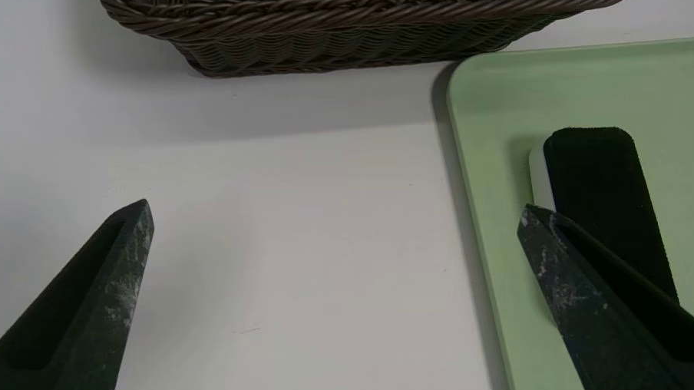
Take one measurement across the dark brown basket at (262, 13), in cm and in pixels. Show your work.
Physical size ≈ 25.1 cm
Opposite edges: (110, 14), (570, 14)
Apparent size = 570 − 110 = 460 px
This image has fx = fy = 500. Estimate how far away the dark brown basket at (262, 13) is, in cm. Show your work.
Depth = focal length × physical size ÷ apparent size = 500 × 25.1 ÷ 460 = 27.3 cm
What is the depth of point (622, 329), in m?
0.08
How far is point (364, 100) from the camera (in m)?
0.35
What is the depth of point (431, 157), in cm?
33.8
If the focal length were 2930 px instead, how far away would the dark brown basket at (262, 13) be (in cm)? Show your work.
Depth = focal length × physical size ÷ apparent size = 2930 × 25.1 ÷ 460 = 159.9 cm
